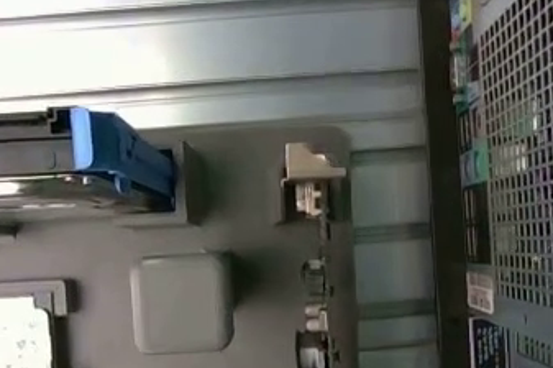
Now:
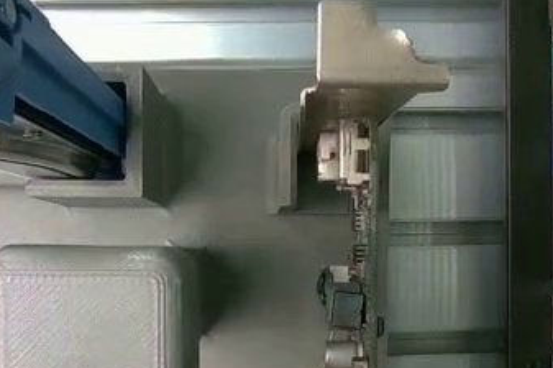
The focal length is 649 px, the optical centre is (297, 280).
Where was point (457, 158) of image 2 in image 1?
[399, 180]
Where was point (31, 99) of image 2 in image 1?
[136, 178]
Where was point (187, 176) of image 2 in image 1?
[213, 204]
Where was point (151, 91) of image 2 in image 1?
[188, 152]
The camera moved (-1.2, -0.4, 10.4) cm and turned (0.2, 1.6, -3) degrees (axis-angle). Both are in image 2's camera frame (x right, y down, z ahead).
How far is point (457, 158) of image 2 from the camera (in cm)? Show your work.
Same point in image 1: (399, 180)
Lens distortion: small
With the camera's turn undone = (399, 180) rotated by (-0.2, -1.6, 3) degrees = (385, 188)
Disparity in x = 385 - 457 = -72 px
Pixels from centre = 385 - 297 = 88 px
Depth = (focal length × move right - pixels from centre × move ahead) / disparity = (649 × (-1.2) - 88 × 10.4) / (-72) = (-778.8 - 915.2) / (-72) = -1694 / (-72) = 23.5 cm
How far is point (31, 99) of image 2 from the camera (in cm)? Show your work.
Same point in image 1: (136, 178)
Lens distortion: small
With the camera's turn undone = (136, 178) rotated by (-0.2, -1.6, 3) degrees = (122, 171)
Disparity in x = 122 - 31 = 91 px
Pixels from centre = 122 - 297 = -175 px
Depth = (focal length × move right - pixels from centre × move ahead) / disparity = (649 × (-1.2) - (-175) × 10.4) / 91 = (-778.8 - (-1820)) / 91 = 1041.2 / 91 = 11.4 cm
